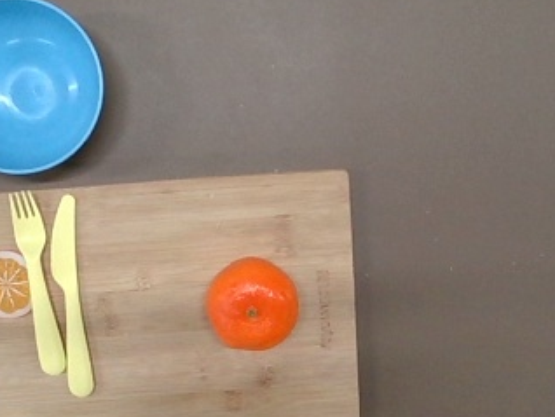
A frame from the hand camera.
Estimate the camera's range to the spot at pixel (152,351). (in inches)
About 22.5 in.
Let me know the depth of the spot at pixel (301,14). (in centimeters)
About 57.1 cm.
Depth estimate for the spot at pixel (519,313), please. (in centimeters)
About 60.5 cm.
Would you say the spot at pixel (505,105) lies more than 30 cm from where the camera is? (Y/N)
Y.
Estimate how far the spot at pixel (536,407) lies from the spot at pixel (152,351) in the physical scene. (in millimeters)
About 347 mm.
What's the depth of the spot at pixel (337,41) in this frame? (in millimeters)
About 575 mm.
